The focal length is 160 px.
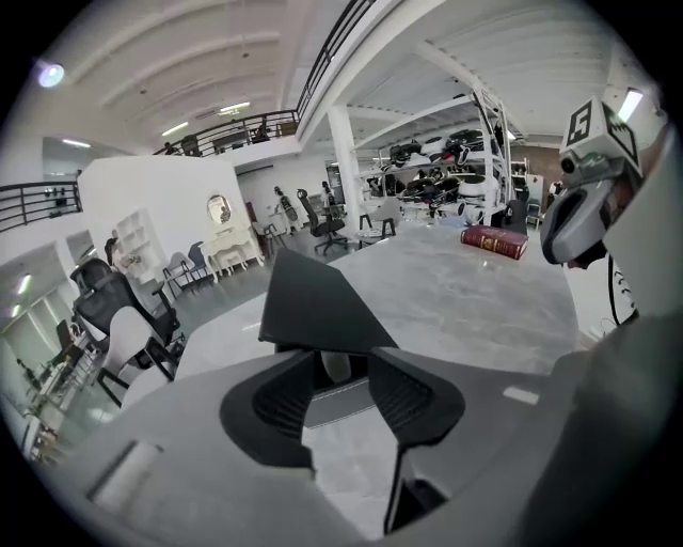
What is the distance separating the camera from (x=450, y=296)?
317 mm

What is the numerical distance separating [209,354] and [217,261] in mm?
3314

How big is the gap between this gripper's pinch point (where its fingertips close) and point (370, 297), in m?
0.28

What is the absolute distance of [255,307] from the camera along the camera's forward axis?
438 millimetres

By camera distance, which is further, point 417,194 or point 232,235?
point 232,235

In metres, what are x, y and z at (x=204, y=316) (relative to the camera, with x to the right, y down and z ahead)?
(-1.892, 0.649, 1.813)

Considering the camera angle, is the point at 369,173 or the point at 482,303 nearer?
the point at 482,303

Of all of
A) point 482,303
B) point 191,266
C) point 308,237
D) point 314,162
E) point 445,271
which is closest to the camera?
point 482,303

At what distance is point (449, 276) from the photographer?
38.2 cm

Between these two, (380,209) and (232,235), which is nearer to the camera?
(380,209)

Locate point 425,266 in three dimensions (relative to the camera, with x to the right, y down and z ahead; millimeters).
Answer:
(254, -11, 449)

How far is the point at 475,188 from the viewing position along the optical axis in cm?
97.4

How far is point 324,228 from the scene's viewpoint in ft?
8.74

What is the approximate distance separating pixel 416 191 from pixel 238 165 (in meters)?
4.45

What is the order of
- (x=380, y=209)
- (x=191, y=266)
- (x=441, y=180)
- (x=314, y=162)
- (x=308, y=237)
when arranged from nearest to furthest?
(x=441, y=180) → (x=380, y=209) → (x=191, y=266) → (x=308, y=237) → (x=314, y=162)

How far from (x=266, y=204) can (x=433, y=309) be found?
5.74 m

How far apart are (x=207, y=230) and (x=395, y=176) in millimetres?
3730

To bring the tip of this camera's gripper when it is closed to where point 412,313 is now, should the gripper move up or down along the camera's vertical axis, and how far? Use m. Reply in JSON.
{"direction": "down", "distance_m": 0.034}

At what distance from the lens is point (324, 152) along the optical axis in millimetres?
4944

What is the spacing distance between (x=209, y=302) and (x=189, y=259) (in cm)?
129.7

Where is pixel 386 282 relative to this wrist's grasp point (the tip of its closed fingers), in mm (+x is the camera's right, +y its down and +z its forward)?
(116, -21, 310)

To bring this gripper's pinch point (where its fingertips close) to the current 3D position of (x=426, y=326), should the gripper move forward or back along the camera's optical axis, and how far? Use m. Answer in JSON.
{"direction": "forward", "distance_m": 0.158}

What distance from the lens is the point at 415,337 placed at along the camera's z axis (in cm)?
25.4

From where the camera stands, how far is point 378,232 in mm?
1783

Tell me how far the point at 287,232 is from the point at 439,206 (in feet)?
15.87

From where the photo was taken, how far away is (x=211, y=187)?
7.919 feet

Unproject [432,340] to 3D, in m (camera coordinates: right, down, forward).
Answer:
(0.156, 0.119, 0.239)
